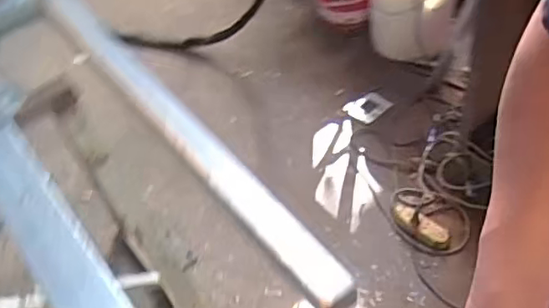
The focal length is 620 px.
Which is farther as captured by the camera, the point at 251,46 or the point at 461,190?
the point at 251,46

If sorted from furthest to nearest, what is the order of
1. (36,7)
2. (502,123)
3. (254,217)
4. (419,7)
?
(419,7)
(36,7)
(254,217)
(502,123)

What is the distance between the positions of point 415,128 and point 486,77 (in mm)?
266

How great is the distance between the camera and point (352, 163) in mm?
1834

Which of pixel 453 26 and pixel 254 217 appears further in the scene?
pixel 453 26

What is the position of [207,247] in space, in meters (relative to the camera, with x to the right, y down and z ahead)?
(-0.183, 0.258, 1.686)

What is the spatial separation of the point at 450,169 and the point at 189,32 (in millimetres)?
1226

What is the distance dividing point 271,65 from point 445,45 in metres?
0.594

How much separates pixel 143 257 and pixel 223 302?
0.244 meters

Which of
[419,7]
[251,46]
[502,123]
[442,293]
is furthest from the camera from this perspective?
[251,46]

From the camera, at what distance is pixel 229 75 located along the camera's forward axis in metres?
2.188

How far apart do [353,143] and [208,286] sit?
0.625m

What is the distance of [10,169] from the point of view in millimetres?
877

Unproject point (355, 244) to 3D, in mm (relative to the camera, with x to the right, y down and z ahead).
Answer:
(220, 245, 1659)

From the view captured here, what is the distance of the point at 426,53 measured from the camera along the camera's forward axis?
2.108 m

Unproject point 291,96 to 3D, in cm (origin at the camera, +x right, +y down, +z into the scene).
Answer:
(5.6, -18.7, 204.6)

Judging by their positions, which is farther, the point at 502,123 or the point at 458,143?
the point at 458,143

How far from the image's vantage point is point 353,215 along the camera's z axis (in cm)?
171.7

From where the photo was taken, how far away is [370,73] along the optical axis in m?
2.182

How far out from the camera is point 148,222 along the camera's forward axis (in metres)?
1.704

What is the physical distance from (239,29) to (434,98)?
741 millimetres

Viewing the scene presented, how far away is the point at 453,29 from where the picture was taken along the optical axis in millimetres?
2069

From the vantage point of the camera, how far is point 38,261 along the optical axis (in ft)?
2.636
